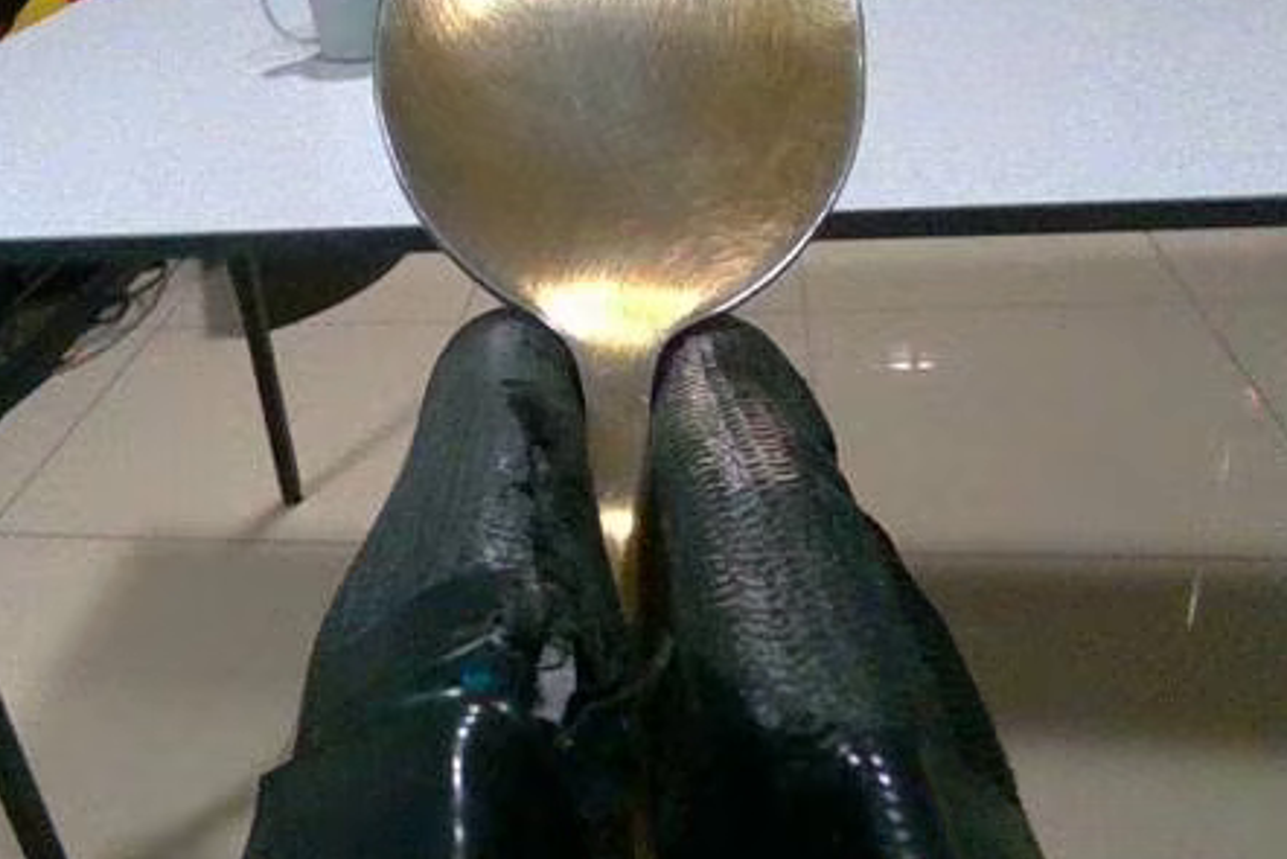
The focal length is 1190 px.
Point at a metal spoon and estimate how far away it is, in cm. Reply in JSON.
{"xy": [618, 36], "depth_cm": 11.1}
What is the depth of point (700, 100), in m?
0.107
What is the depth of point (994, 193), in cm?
46.8
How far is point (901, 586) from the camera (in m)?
0.068
